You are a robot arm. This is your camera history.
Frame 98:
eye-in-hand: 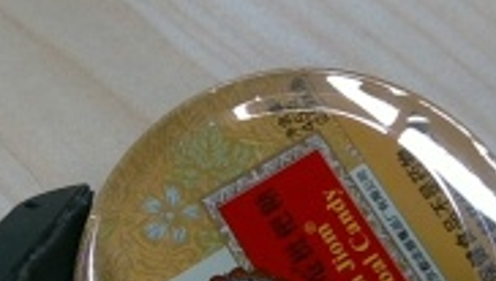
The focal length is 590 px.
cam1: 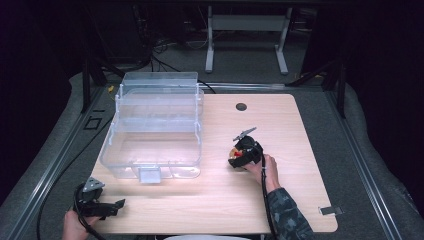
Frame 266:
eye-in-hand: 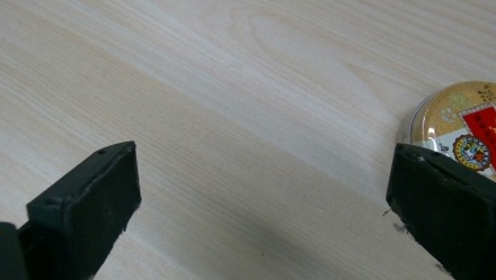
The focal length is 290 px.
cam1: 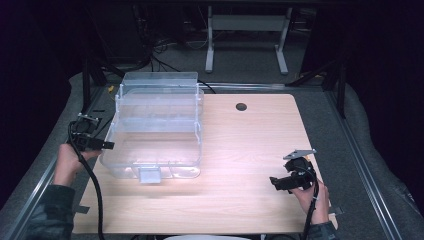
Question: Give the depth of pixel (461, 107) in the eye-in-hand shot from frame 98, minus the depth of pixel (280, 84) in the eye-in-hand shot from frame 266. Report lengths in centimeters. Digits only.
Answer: -5

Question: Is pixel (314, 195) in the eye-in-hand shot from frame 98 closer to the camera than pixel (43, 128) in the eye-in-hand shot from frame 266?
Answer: yep

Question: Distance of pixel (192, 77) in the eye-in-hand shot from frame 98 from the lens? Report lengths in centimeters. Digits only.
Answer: 13

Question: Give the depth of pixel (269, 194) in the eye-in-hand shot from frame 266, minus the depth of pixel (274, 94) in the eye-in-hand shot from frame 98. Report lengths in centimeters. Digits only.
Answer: 7

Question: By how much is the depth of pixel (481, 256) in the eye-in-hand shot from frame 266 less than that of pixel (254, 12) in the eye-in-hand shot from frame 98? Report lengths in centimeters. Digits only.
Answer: 7

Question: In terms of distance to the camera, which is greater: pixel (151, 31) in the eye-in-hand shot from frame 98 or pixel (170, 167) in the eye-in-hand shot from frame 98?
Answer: pixel (151, 31) in the eye-in-hand shot from frame 98

